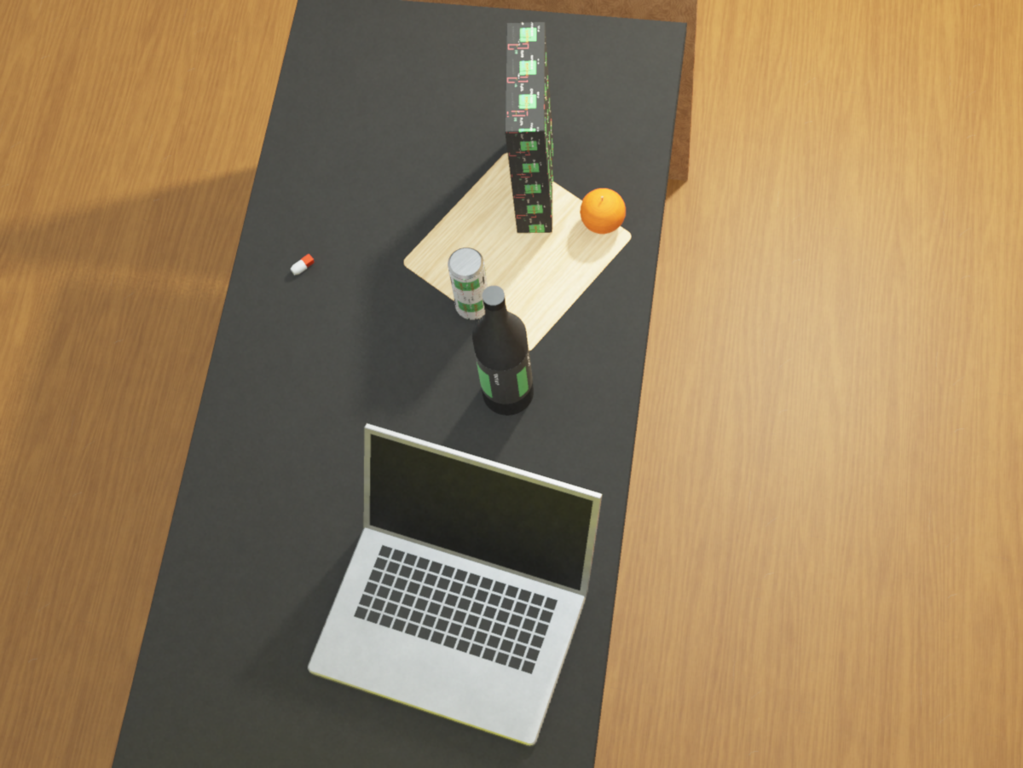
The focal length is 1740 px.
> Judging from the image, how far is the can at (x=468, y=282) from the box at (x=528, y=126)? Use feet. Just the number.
0.8
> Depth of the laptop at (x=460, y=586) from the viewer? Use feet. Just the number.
8.0
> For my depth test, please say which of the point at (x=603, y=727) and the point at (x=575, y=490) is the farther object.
point at (x=603, y=727)
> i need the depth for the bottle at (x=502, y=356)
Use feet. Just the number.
7.8
